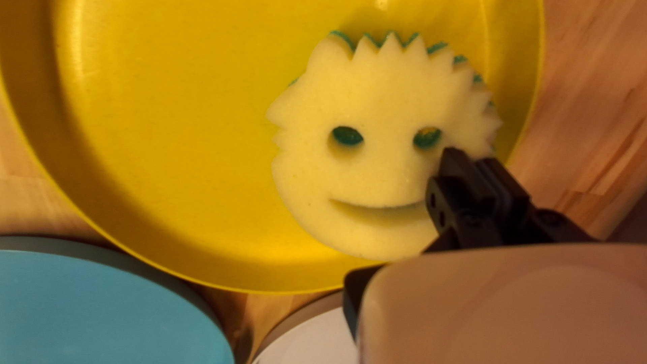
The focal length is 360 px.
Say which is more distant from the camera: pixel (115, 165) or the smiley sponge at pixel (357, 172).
The farther one is pixel (115, 165).
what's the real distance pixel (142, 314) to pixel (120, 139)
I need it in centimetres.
I'd say 14.4 centimetres.
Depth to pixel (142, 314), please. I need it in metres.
It's about 0.264 metres away.
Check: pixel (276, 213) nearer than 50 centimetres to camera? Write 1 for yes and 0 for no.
1
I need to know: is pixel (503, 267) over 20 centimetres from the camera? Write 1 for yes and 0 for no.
0
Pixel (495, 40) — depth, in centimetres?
It's about 18.5 centimetres away.
